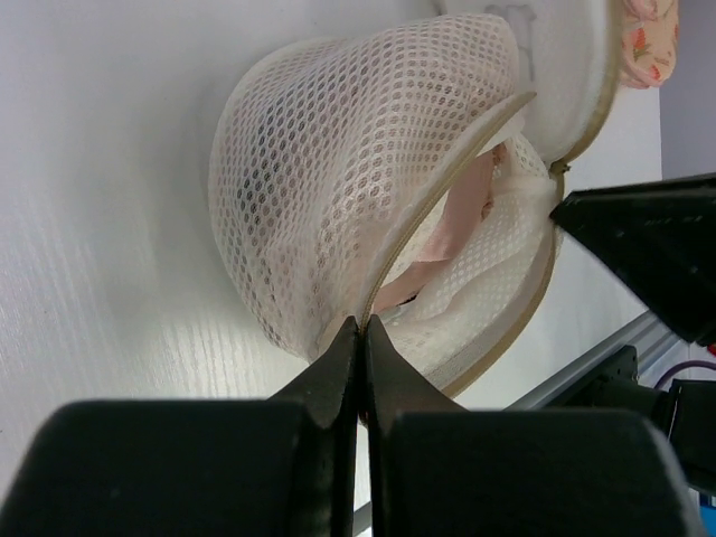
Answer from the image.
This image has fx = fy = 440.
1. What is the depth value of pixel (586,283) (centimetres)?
Roughly 44.8 centimetres.
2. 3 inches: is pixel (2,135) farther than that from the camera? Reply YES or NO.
YES
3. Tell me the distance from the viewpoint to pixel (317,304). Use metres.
That's 0.161 metres.
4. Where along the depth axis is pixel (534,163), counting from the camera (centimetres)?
The camera is 21.0 centimetres from pixel (534,163).
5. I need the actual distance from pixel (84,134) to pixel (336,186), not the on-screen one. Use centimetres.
approx 11.1 centimetres
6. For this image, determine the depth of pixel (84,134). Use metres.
Somewhere near 0.178 metres.
